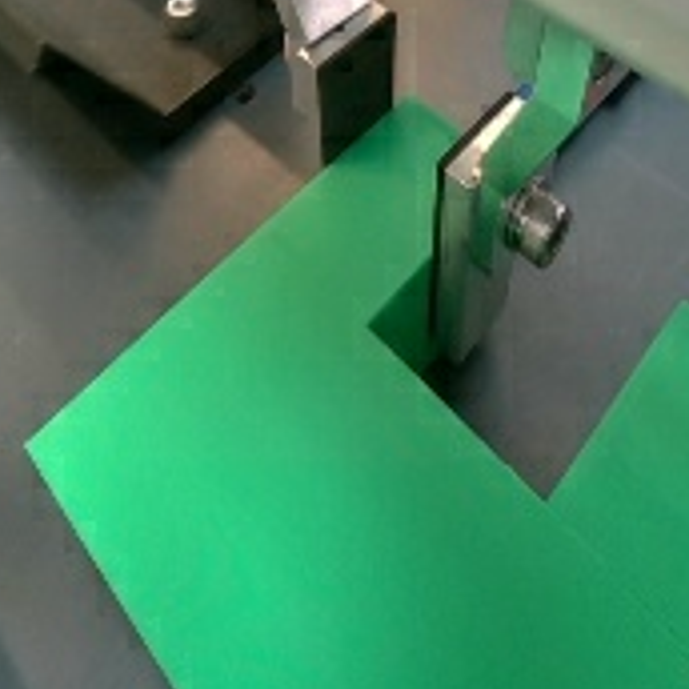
the point at (430, 146) farther than the point at (626, 482) by: 4.0 cm
the point at (218, 74) farther than the point at (274, 450) by: 8.7 cm
estimated depth of the point at (302, 410): 11.0 cm
the point at (378, 542) depth estimate: 9.7 cm
depth at the point at (198, 346): 11.9 cm
range the point at (274, 450) to the point at (378, 542): 2.2 cm
